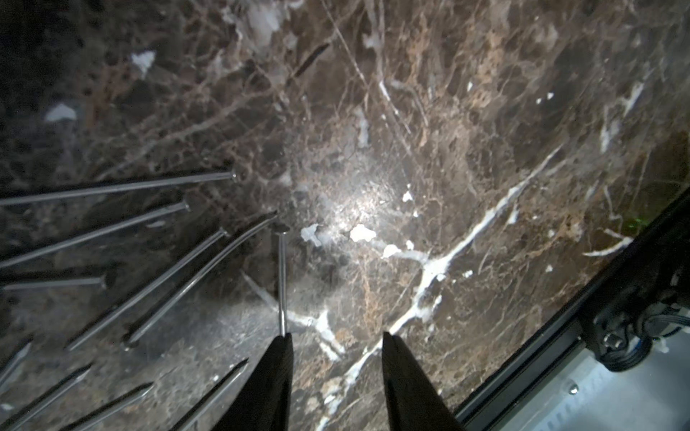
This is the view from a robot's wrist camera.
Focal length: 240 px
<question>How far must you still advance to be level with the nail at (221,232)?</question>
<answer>1.7 cm.</answer>
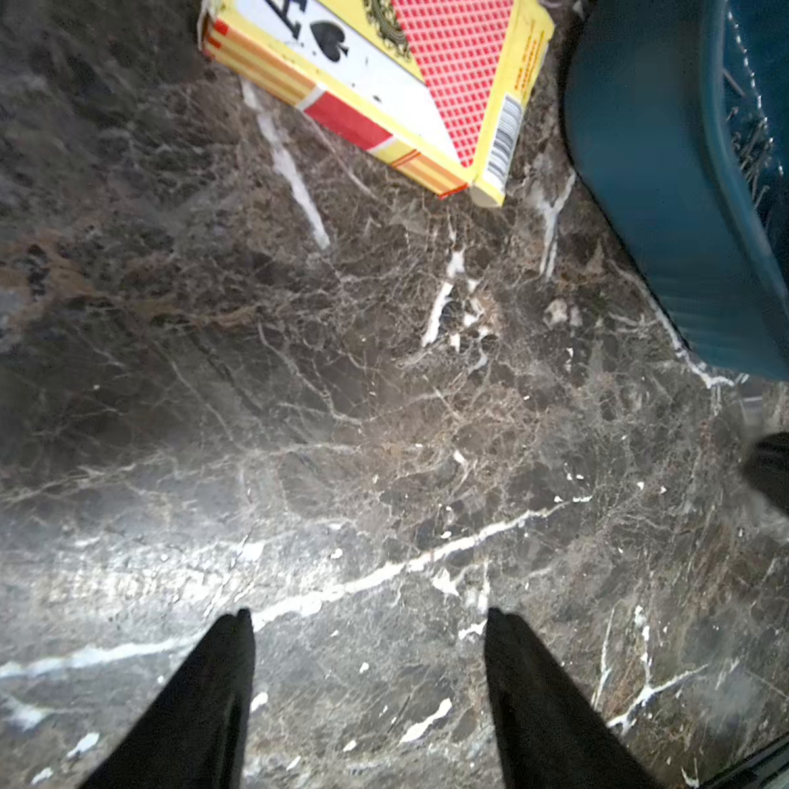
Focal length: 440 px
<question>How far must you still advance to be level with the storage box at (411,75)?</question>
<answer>9.8 cm.</answer>
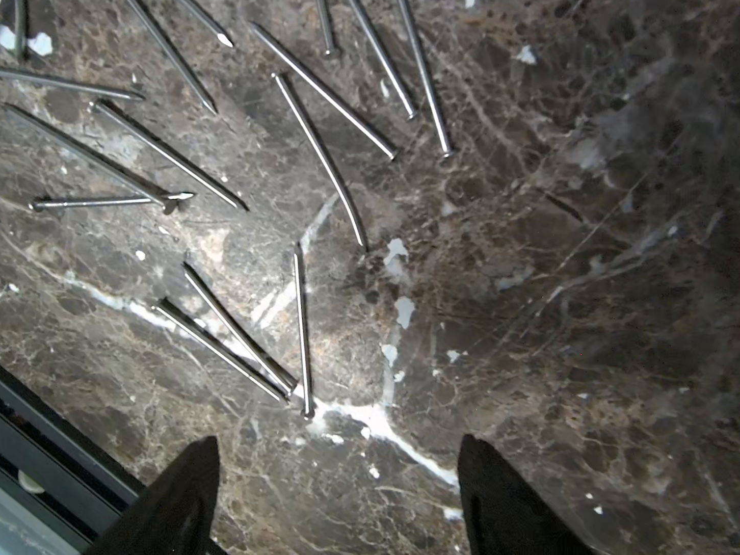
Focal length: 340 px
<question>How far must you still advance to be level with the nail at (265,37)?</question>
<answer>8.7 cm.</answer>
